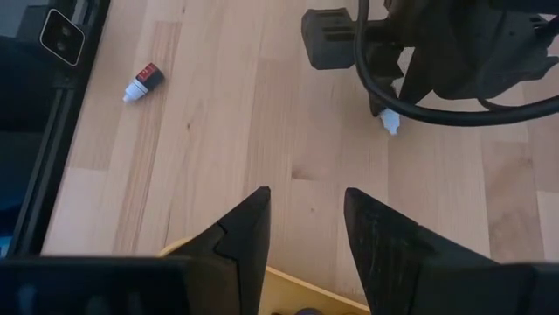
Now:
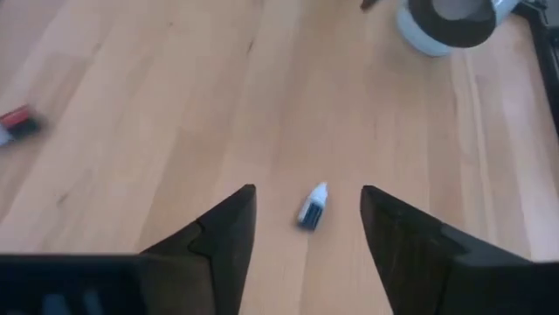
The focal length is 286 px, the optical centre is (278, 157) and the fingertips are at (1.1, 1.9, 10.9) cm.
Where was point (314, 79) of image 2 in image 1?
out of view
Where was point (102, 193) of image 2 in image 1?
[214, 117]
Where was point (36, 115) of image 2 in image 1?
[157, 70]
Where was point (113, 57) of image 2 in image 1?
[196, 14]
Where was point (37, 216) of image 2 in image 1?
[177, 139]
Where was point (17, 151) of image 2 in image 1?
[152, 100]
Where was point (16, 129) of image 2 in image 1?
[147, 82]
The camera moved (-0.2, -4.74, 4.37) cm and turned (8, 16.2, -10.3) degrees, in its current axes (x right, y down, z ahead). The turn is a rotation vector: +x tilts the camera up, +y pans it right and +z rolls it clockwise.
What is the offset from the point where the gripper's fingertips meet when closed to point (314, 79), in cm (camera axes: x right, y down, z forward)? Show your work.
Same point in image 1: out of view, so can't triangulate
Estimated depth ≈ 33.2 cm
Right of the camera = (x − centre x) × depth ÷ focal length = (314 − 278) × 33.2 ÷ 286 = 4.2 cm
Down from the camera = (y − centre y) × depth ÷ focal length = (79 − 157) × 33.2 ÷ 286 = -9.1 cm
Offset = (right, down, depth) − fingertips = (4.2, -9.1, 33.2) − (1.1, 1.9, 10.9) = (3.1, -11.0, 22.3) cm
Between the fingers? no
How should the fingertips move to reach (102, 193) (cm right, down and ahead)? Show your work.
Same point in image 1: (214, 117)
Lens distortion: small
With the camera's turn undone = (214, 117) rotated by (-8, -16.2, 10.3) degrees = (128, 136)
Parallax in y = 136 − 193 = -57 px
Pixels from centre = 136 − 157 = -21 px
Depth = (focal length × move down − pixels from centre × move ahead) ÷ parallax = (286 × (-4.74) − (-21) × 4.37) ÷ (-57) = (-1355.64 − (-91.77)) ÷ (-57) = -1263.87 ÷ (-57) = 22.2 cm
Right of the camera ≈ -13.8 cm
Down from the camera ≈ 2.9 cm
Offset = (right, down, depth) − fingertips = (-13.8, 2.9, 22.2) − (1.1, 1.9, 10.9) = (-14.9, 1.0, 11.3) cm
Between the fingers? no
